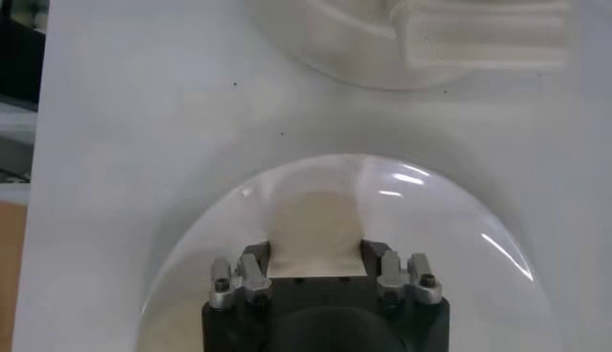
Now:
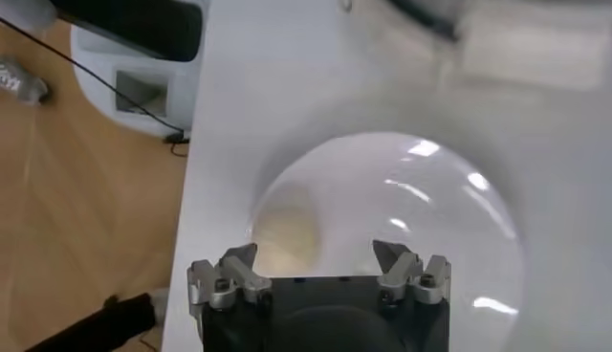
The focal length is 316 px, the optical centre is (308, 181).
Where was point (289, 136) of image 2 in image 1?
[189, 179]
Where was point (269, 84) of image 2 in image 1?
[150, 108]
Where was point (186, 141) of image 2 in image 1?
hidden
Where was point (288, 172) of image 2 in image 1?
[189, 235]
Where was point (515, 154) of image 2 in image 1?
[501, 160]
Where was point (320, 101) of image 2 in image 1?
[230, 124]
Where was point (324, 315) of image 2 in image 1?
on the gripper
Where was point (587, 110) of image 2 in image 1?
[567, 96]
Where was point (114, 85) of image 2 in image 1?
out of view
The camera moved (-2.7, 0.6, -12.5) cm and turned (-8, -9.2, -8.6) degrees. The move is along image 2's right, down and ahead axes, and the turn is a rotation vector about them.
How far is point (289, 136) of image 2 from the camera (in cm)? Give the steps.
Match in image 1: (189, 179)
Lens distortion: small
With the camera's turn undone = (189, 179) rotated by (8, 9.2, 8.6) degrees = (248, 122)
Shift in x = 248 - 289 = -41 px
Pixels from centre = 248 - 308 = -60 px
Depth = (focal length · move right - pixels from centre · move ahead) / shift = (316 · (-2.7) - (-60) · (-12.5)) / (-41) = (-853.2 - 750) / (-41) = -1603.2 / (-41) = 39.1 cm
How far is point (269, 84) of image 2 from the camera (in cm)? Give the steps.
Match in image 1: (150, 108)
Lens distortion: small
With the camera's turn undone = (150, 108) rotated by (8, 9.2, 8.6) degrees = (219, 47)
Shift in x = 219 - 269 = -50 px
Pixels from centre = 219 - 308 = -89 px
Depth = (focal length · move right - pixels from centre · move ahead) / shift = (316 · (-2.7) - (-89) · (-12.5)) / (-50) = (-853.2 - 1112.5) / (-50) = -1965.7 / (-50) = 39.3 cm
